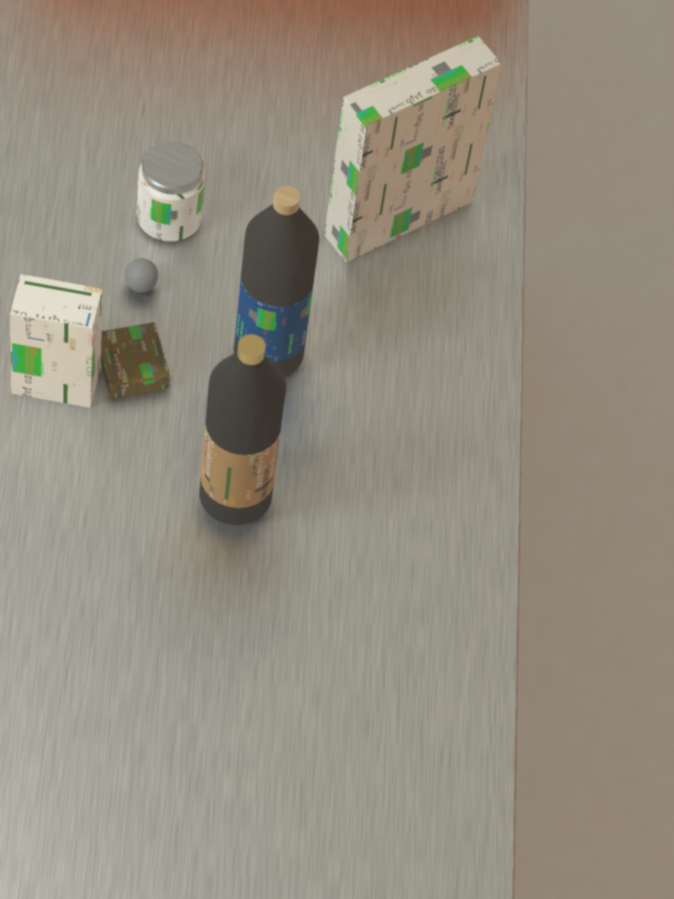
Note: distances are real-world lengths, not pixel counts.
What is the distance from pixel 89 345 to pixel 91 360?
30mm

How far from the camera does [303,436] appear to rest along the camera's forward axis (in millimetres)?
3424

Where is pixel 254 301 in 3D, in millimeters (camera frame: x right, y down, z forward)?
(-99, -176, 3343)

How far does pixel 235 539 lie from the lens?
3337 mm

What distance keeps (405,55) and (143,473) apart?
0.754 m

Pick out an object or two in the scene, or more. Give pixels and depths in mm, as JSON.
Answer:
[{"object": "ball", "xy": [141, 275], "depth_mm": 3486}, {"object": "jar", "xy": [170, 190], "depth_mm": 3478}]

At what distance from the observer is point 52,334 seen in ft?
10.835

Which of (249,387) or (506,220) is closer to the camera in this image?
(249,387)

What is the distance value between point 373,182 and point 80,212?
0.392 metres

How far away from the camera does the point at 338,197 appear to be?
350.5cm

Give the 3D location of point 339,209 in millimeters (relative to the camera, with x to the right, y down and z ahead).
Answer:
(3, -300, 3518)

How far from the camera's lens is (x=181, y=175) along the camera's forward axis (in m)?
3.486

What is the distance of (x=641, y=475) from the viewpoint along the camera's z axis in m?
4.295

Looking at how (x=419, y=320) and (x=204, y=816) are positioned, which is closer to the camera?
(x=204, y=816)

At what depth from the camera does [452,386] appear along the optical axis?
3.483 meters

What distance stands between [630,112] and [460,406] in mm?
1361

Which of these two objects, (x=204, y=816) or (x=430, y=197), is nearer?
(x=204, y=816)

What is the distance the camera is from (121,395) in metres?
3.431
